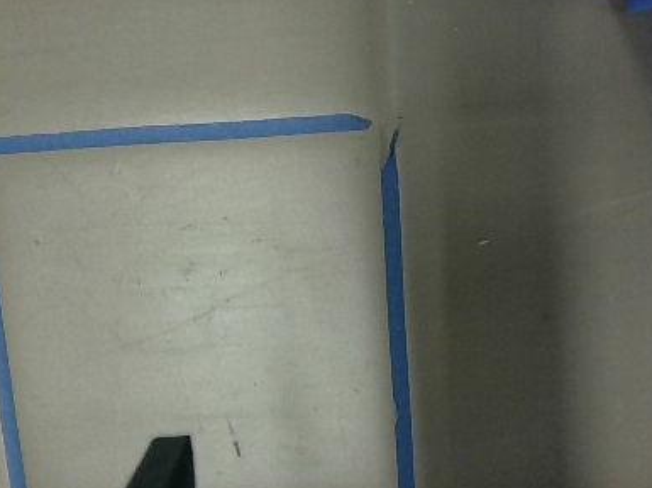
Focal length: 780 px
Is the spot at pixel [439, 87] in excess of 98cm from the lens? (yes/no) No.
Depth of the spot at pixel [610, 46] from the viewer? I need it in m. 0.428m.
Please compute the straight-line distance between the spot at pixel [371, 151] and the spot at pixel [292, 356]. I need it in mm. 134mm.
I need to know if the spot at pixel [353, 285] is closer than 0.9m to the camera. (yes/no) Yes.
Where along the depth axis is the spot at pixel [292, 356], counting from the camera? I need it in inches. 18.9in.
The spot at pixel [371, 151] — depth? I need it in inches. 17.7in.
